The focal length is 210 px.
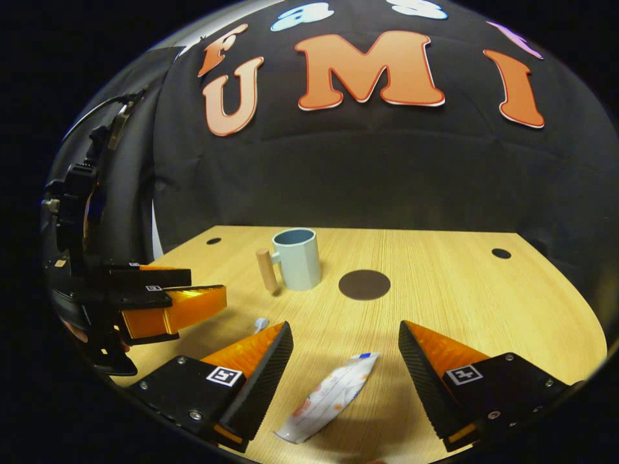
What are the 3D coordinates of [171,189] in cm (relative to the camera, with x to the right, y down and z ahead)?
(-50.2, -17.3, 59.9)

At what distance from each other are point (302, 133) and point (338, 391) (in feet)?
1.875

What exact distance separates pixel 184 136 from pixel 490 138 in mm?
971

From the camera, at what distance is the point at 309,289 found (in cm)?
34.0

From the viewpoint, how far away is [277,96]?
0.437 m

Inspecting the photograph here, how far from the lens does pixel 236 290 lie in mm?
360

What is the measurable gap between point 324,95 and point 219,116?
0.363 metres

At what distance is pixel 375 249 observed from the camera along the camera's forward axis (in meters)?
0.436

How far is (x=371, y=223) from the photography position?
0.532 metres

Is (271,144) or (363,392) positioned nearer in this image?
(363,392)

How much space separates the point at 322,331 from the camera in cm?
24.8

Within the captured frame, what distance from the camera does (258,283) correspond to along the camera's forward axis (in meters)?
0.377

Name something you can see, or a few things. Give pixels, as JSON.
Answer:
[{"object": "toothpaste", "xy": [328, 398]}]

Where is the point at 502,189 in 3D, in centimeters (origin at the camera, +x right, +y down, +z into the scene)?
(46.8, -12.8, 33.1)

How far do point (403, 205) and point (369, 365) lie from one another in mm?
422

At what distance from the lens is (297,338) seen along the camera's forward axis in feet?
0.794

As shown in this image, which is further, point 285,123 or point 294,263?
point 285,123
